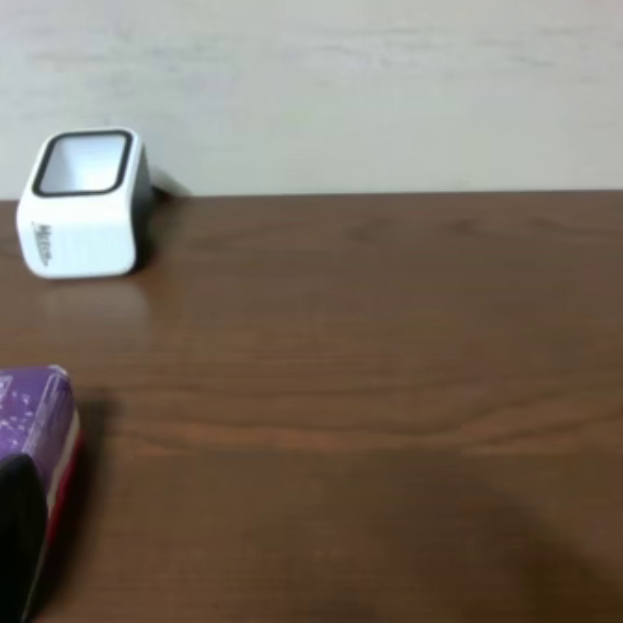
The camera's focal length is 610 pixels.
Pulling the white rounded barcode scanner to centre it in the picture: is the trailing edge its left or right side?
left
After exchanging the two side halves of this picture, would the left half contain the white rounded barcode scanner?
no
